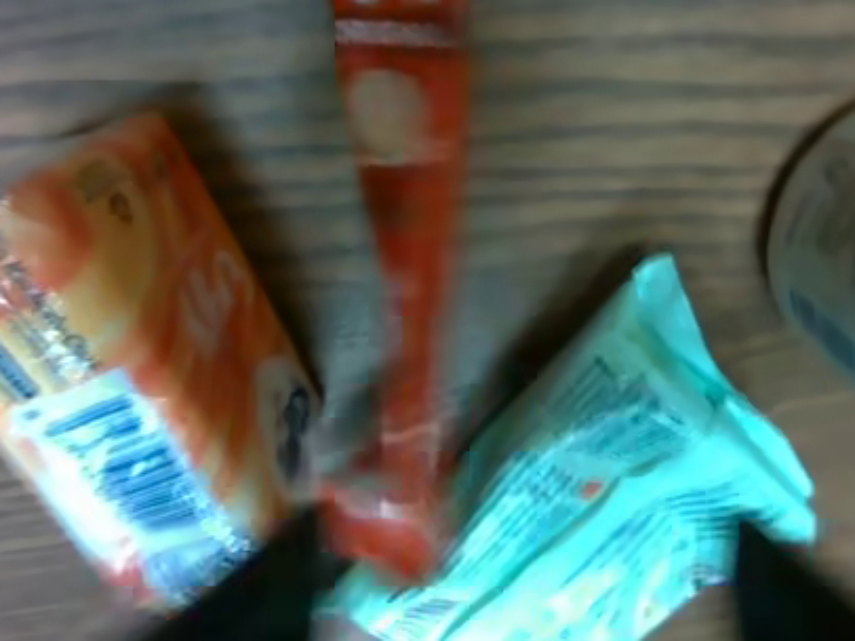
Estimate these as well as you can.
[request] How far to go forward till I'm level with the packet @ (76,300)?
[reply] about 0.9 centimeters
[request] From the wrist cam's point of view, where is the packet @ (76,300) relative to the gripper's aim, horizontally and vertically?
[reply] left by 6.0 centimeters, up by 3.2 centimeters
